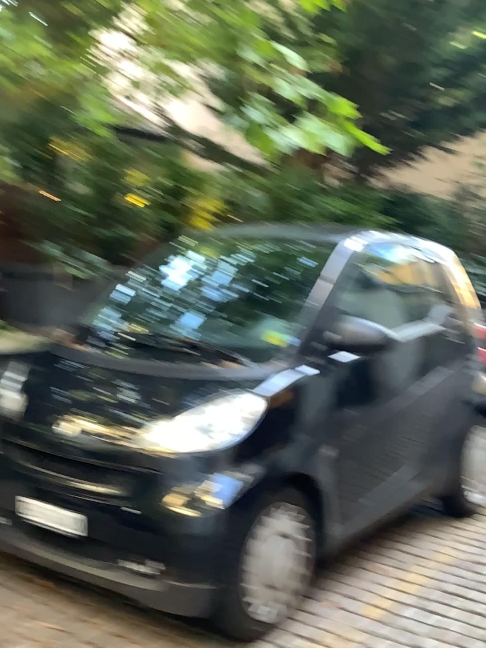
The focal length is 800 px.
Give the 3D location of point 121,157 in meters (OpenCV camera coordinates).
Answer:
(-0.71, -0.97, 4.65)

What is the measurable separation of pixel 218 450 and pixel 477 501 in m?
2.18

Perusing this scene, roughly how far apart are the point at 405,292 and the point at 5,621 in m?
2.44

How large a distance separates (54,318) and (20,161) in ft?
2.77

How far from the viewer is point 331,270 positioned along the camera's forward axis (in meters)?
3.55

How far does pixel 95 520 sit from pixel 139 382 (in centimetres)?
51

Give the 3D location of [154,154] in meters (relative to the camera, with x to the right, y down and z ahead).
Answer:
(-0.54, -1.05, 4.93)

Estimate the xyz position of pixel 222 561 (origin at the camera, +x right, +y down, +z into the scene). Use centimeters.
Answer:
(-7, 81, 272)

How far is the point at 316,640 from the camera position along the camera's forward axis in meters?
2.79

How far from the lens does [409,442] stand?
3.91m

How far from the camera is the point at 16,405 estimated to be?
302 centimetres

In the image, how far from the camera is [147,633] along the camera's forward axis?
110 inches

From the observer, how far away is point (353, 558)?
11.7 ft

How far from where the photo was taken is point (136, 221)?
4.89m

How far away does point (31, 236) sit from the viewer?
425 cm

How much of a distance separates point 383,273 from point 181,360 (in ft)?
5.14

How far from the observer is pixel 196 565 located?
264cm

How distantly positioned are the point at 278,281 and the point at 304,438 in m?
1.57
